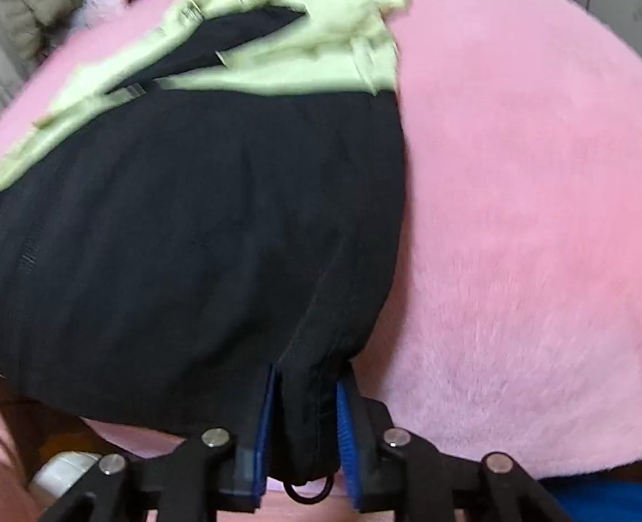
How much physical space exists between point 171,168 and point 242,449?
178 millimetres

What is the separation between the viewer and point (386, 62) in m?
0.22

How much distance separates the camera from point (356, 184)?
0.17 m

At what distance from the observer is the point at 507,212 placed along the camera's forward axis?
0.15 meters

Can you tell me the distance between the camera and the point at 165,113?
0.769 feet

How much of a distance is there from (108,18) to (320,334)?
1.65 m

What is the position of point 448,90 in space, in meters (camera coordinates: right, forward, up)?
(0.086, 0.198, 0.116)

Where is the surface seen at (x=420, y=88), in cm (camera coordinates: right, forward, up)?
(6.9, 20.4, 11.8)

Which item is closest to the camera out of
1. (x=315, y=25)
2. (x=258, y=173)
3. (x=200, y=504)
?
(x=200, y=504)

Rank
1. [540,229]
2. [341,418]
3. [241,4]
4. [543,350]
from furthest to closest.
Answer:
[241,4] > [540,229] > [543,350] > [341,418]

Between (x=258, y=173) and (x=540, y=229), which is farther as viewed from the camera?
(x=258, y=173)

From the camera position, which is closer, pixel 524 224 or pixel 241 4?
pixel 524 224

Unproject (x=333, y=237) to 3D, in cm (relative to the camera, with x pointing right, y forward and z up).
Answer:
(0.6, 15.8, 1.1)

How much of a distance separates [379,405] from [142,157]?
0.704 ft

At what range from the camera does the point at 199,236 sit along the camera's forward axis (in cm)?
16.8

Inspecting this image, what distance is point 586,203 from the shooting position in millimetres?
137

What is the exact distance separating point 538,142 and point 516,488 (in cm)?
18.2

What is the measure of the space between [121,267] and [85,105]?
329mm

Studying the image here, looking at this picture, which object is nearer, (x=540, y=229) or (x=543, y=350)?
(x=543, y=350)

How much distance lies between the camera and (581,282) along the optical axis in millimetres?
122

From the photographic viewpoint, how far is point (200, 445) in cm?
7.0

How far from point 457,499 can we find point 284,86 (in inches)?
10.19

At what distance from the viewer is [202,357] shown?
0.14 meters
